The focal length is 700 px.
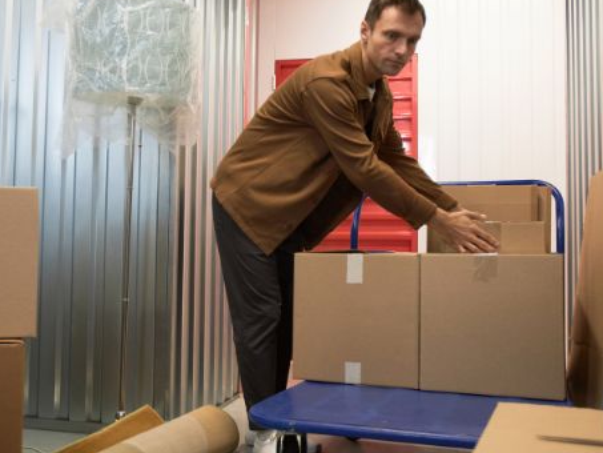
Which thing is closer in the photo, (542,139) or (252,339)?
(252,339)

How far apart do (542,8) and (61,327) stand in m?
3.62

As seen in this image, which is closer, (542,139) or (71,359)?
(71,359)

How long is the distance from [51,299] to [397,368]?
1.42 meters

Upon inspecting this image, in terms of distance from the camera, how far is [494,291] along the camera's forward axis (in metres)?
2.04

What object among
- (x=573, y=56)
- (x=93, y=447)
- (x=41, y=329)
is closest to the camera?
(x=93, y=447)

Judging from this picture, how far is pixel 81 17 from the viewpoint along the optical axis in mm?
2382

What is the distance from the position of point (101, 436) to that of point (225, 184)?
2.88ft

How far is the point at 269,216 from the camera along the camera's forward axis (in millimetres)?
2285

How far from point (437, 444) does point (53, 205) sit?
183 cm

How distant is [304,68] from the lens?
89.7 inches

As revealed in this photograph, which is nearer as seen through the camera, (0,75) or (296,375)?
(296,375)

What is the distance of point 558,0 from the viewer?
4.61 metres

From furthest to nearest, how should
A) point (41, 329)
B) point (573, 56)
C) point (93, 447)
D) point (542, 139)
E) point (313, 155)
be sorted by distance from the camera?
point (542, 139), point (573, 56), point (41, 329), point (313, 155), point (93, 447)

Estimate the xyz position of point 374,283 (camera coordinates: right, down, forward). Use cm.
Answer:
(22, 17, 218)

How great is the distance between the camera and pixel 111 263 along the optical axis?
8.86 feet

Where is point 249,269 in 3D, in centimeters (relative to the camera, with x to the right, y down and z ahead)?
(-17, 14, 230)

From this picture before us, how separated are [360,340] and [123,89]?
44.9 inches

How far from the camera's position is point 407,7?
2.21 metres

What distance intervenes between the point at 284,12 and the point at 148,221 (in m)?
2.84

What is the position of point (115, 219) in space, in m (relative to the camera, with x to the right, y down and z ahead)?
(-0.73, -0.03, 2.71)

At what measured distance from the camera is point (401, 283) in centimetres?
215

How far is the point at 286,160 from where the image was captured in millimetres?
2312
